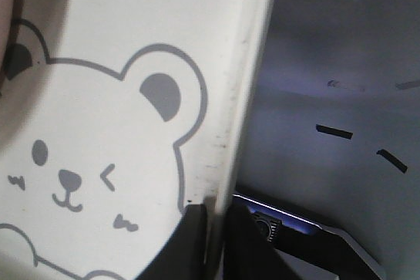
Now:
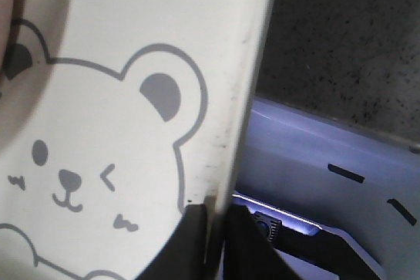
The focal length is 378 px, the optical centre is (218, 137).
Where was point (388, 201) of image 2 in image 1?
[377, 153]
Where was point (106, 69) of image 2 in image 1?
moved
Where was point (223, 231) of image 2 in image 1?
on the gripper
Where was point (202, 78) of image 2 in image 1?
moved
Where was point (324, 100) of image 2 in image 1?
out of view
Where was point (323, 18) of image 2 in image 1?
out of view
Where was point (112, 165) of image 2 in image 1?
moved
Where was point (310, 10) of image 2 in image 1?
out of view
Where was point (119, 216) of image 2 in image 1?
moved
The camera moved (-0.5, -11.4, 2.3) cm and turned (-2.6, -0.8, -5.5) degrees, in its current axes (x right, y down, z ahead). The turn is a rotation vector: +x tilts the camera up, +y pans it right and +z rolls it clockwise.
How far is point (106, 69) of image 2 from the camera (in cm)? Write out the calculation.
In image 1: it moved, so can't triangulate
Estimated depth ≈ 13.1 cm
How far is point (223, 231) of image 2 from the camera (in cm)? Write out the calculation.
In image 1: it moves with the camera, so can't triangulate
Estimated depth ≈ 10.6 cm
